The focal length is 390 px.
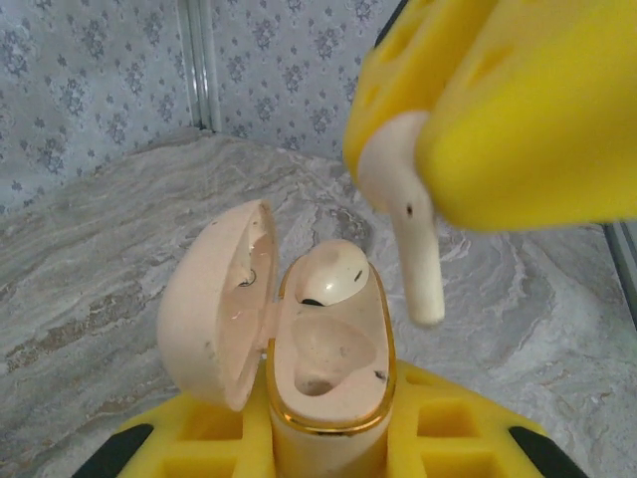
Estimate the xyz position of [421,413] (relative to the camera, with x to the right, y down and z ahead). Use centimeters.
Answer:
(1.7, 3.0, 6.8)

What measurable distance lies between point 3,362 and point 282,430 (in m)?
0.365

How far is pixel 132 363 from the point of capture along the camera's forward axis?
32.0 cm

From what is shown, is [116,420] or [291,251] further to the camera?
[291,251]

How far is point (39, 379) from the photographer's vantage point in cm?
30.3

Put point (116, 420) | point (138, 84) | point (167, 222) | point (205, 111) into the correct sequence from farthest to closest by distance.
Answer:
point (205, 111), point (138, 84), point (167, 222), point (116, 420)

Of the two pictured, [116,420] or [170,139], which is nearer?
[116,420]

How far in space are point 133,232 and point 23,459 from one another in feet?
0.844

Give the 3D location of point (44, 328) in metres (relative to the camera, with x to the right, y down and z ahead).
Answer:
(-0.247, 0.078, 0.342)

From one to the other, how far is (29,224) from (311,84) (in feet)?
1.551

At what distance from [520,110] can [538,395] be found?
13.87 inches

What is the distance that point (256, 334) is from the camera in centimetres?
7.3

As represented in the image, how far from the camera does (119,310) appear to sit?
36.5cm

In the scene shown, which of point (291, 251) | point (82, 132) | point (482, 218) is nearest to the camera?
point (482, 218)

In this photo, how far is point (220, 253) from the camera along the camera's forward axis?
6.5cm

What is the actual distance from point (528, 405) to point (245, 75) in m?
0.678

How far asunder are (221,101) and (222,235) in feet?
2.542

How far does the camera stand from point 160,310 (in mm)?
59

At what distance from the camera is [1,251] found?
418 millimetres

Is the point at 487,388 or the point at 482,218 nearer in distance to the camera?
the point at 482,218

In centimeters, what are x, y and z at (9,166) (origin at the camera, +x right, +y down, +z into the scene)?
(-39.2, -9.1, 48.3)

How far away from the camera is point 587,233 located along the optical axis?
52.8cm

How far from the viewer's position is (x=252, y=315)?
0.245 ft
